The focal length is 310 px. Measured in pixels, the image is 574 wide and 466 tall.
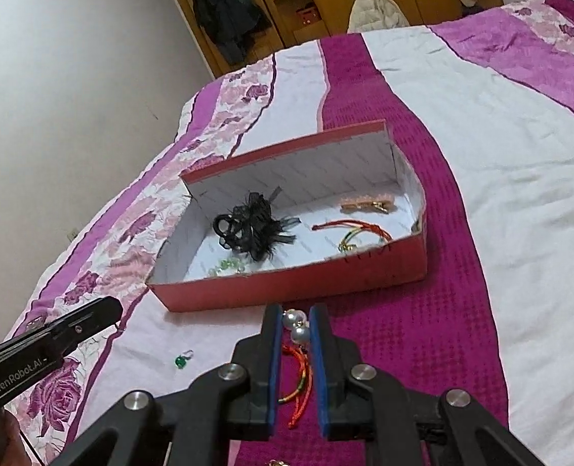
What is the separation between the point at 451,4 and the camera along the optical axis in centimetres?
173.1

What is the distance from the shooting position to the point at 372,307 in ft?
0.78

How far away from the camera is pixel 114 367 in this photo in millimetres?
281

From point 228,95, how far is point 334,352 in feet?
4.11

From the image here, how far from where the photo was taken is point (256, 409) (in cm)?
6.6

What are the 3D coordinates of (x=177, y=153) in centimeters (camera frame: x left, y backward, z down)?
(34.5, -91.7, -25.1)

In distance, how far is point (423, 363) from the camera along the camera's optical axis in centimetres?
18.0

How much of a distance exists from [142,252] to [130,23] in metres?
2.60

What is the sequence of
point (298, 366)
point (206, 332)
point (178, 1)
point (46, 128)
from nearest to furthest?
point (298, 366) → point (206, 332) → point (46, 128) → point (178, 1)

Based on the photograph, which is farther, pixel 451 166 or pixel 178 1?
pixel 178 1

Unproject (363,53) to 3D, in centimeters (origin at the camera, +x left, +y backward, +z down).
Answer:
(-28.0, -98.7, -66.3)

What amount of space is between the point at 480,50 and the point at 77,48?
230.1cm

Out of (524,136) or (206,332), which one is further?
(524,136)

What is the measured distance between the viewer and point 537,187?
24.1cm

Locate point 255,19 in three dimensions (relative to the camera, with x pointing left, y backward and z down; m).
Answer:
(0.311, -2.483, -2.060)

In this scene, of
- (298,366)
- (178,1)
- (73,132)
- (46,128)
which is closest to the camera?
(298,366)

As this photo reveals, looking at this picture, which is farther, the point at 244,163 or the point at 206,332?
the point at 244,163

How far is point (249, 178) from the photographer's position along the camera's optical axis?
38.6 centimetres

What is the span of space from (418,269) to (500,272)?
0.228 ft

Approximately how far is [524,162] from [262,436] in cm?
37.9

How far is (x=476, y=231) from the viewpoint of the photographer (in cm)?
24.4

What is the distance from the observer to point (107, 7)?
1688 millimetres

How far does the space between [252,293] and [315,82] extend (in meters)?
0.92
